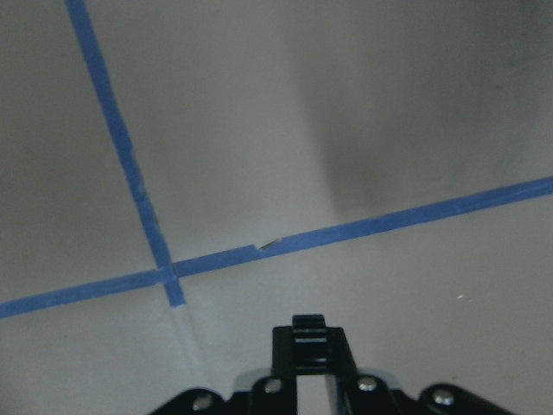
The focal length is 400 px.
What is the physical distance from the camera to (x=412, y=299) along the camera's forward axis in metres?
0.239

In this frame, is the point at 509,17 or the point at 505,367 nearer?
the point at 509,17

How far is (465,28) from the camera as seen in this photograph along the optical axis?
20.2 cm

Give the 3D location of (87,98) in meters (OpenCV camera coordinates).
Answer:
(-0.103, -0.059, 0.216)

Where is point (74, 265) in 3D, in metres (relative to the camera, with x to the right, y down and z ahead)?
(-0.122, 0.035, 0.241)

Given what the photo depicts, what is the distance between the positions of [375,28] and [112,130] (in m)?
0.149

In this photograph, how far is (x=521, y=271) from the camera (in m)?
0.232

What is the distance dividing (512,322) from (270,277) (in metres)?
0.148

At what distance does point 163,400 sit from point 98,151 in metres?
0.164

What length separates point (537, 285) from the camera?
0.234 meters

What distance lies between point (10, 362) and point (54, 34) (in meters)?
0.206

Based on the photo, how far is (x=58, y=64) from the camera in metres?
0.213

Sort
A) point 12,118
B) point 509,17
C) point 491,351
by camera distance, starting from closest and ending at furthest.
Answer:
point 509,17 < point 12,118 < point 491,351

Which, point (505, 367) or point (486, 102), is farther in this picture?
point (505, 367)

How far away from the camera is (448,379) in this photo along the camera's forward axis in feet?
0.823

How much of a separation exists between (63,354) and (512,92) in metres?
0.305

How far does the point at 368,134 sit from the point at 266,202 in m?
0.067

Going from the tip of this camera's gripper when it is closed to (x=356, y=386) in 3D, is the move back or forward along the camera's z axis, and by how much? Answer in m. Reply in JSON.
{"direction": "back", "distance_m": 0.048}

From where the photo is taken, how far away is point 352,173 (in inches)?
8.72

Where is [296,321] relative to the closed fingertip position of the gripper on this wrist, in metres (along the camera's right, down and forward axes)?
(-0.004, -0.012, 0.001)

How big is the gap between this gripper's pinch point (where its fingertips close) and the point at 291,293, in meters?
0.080

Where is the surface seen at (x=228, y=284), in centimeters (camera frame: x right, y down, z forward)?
(-3.0, 4.6, 24.0)

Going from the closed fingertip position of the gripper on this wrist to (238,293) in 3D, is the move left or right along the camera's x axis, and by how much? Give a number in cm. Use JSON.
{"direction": "left", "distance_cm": 3.6}

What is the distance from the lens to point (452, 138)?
0.706ft

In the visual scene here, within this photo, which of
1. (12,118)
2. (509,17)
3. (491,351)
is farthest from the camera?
(491,351)

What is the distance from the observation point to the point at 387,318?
242mm
